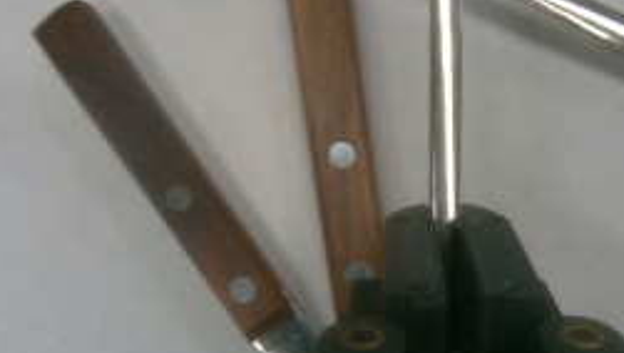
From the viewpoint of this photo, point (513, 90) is 0.130 m away.
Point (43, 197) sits 0.152 m from the camera.
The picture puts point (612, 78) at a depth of 0.124 m.
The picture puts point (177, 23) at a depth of 0.154 m.
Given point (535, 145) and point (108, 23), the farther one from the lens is point (108, 23).
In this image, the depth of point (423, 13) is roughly 0.139 m.
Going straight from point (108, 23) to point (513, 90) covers 0.110 m.
